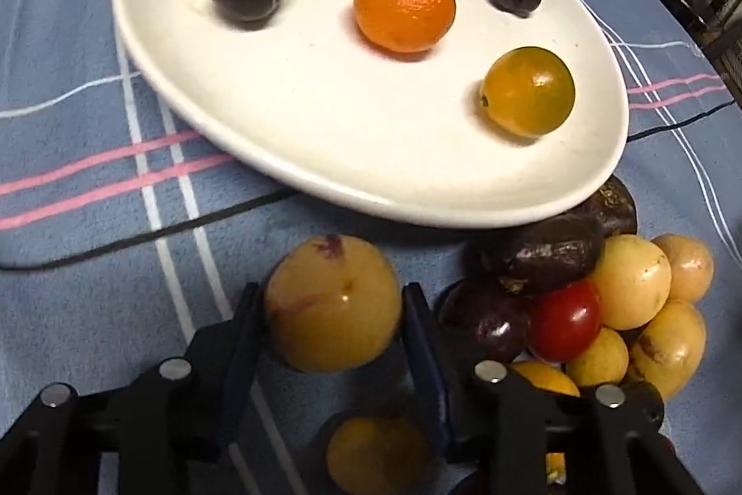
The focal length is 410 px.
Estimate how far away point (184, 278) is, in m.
0.124
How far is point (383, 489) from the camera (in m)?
0.089
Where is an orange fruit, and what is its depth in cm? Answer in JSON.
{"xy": [403, 2], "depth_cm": 15.4}
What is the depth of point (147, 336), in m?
0.113
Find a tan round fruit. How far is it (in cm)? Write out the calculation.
Pixel: (332, 299)
Edge pixels: (267, 317), (399, 288)
Apparent size = √((399 - 267)² + (317 - 288)²) = 135 px
True size ≈ 3.7 cm
Depth = focal length × true size / apparent size = 410 × 3.7 / 135 = 11.2 cm
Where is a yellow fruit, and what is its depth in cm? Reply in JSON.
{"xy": [373, 456], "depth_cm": 9.2}
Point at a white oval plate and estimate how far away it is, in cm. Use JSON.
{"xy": [373, 132], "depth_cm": 15.5}
